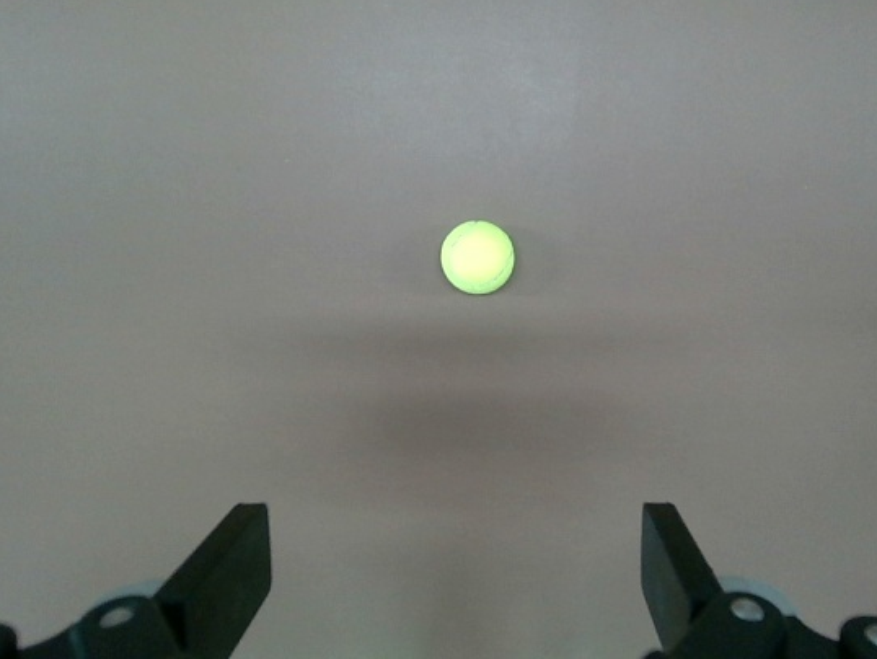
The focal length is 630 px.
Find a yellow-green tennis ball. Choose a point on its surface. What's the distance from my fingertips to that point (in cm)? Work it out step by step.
Where the fingertips would meet: at (457, 513), depth ≈ 16.4 cm
Yellow-green tennis ball: at (476, 250), depth ≈ 55.2 cm
Forward = object depth - fingertip depth = 55.2 - 16.4 = 38.8 cm
Right of the fingertips ≈ -0.8 cm
Down from the fingertips ≈ -8.3 cm
Distance = sqrt(forward^2 + right^2 + down^2) = sqrt(38.8^2 + (-0.8)^2 + (-8.3)^2) = 39.7 cm
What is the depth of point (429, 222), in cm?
59.8
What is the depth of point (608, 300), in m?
0.61
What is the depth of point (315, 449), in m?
0.62
